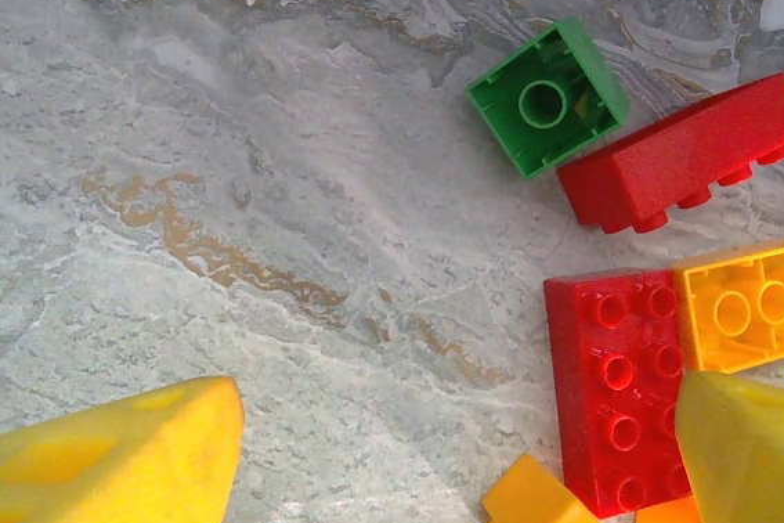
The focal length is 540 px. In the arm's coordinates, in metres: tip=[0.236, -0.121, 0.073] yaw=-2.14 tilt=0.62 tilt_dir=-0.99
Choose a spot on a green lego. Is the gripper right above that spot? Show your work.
Green lego: at (551, 100)
Spot straight below the gripper: (395, 351)
Gap right in the picture ≈ 0.040 m
Gap up in the picture ≈ 0.069 m
Picture right, in the arm's axes = (cos(yaw), sin(yaw)) = (cos(-2.14), sin(-2.14)) = (-0.539, -0.842)
Picture up, in the arm's axes = (-sin(yaw), cos(yaw)) = (0.842, -0.539)
Move = gap right * picture right + gap up * picture up = 0.040 * (-0.539, -0.842) + 0.069 * (0.842, -0.539) = (0.037, -0.071) m
Target = tip + move = (0.236, -0.121) + (0.037, -0.071) = (0.273, -0.192) m
Distance to move = sqrt(0.037^2 + (-0.071)^2) = 0.080 m
Lined up (within 0.02 m)? 0.080 >= 0.02, so no
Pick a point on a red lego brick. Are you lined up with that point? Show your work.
Red lego brick: at (625, 186)
Spot straight below the gripper: (395, 351)
Gap right in the picture ≈ 0.053 m
Gap up in the picture ≈ 0.043 m
Picture right, in the arm's axes = (cos(yaw), sin(yaw)) = (cos(-2.14), sin(-2.14)) = (-0.539, -0.842)
Picture up, in the arm's axes = (-sin(yaw), cos(yaw)) = (0.842, -0.539)
Move = gap right * picture right + gap up * picture up = 0.053 * (-0.539, -0.842) + 0.043 * (0.842, -0.539) = (0.008, -0.068) m
Target = tip + move = (0.236, -0.121) + (0.008, -0.068) = (0.244, -0.189) m
Distance to move = sqrt(0.008^2 + (-0.068)^2) = 0.068 m
Lined up (within 0.02 m)? 0.068 >= 0.02, so no
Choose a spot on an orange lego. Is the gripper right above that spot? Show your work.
Orange lego: at (772, 300)
Spot straight below the gripper: (395, 351)
Gap right in the picture ≈ 0.112 m
Gap up in the picture ≈ 0.012 m
Picture right, in the arm's axes = (cos(yaw), sin(yaw)) = (cos(-2.14), sin(-2.14)) = (-0.539, -0.842)
Picture up, in the arm's axes = (-sin(yaw), cos(yaw)) = (0.842, -0.539)
Move = gap right * picture right + gap up * picture up = 0.112 * (-0.539, -0.842) + 0.012 * (0.842, -0.539) = (-0.050, -0.101) m
Target = tip + move = (0.236, -0.121) + (-0.050, -0.101) = (0.186, -0.222) m
Distance to move = sqrt((-0.050)^2 + (-0.101)^2) = 0.113 m
Lined up (within 0.02 m)? 0.113 >= 0.02, so no
